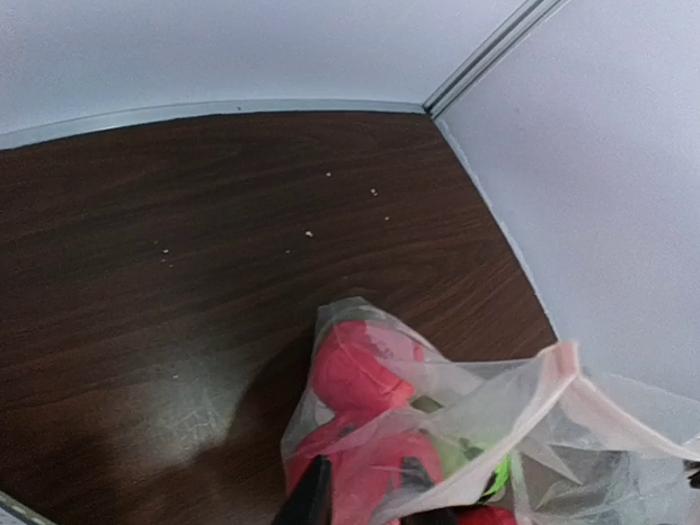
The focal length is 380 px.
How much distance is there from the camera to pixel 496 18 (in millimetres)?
461

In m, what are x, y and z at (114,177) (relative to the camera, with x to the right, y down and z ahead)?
(-0.204, -0.075, 0.281)

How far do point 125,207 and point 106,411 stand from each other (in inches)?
6.40

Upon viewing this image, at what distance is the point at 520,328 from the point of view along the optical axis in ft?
1.557

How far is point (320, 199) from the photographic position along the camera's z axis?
38.8 cm

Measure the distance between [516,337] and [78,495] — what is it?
1.636ft

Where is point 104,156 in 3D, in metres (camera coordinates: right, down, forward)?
(-0.220, -0.097, 0.283)

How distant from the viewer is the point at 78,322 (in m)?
0.222

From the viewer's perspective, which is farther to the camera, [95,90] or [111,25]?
[95,90]

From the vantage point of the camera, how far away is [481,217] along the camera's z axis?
0.533 meters

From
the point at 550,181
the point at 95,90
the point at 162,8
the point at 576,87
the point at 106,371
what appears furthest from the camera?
the point at 550,181

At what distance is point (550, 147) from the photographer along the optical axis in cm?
51.1

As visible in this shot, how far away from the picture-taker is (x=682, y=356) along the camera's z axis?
16.15 inches

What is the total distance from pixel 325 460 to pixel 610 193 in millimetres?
559

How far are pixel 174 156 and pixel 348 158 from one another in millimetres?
203

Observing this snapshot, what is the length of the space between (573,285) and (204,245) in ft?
1.760

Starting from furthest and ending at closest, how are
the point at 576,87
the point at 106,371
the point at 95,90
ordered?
the point at 576,87 → the point at 95,90 → the point at 106,371

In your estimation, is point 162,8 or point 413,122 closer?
point 162,8

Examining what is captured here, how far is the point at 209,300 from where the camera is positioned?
0.284 meters

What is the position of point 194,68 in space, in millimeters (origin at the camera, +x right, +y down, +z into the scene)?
(-155, -194, 323)

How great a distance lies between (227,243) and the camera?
0.313 metres

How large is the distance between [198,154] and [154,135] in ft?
0.162

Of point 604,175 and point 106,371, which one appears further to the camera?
point 604,175
